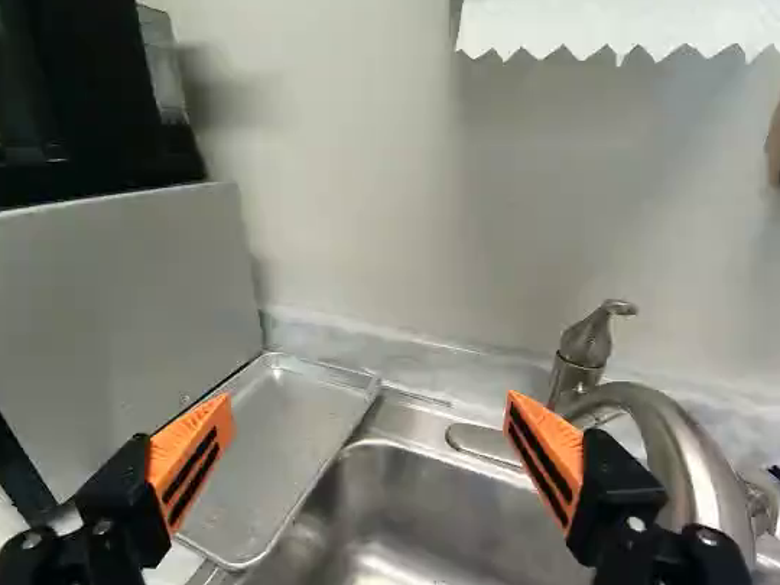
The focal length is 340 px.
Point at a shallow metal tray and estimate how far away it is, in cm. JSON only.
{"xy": [299, 406], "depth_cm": 54.6}
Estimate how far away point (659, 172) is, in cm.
36.2
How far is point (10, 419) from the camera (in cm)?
30.2
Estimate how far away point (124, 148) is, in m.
0.38
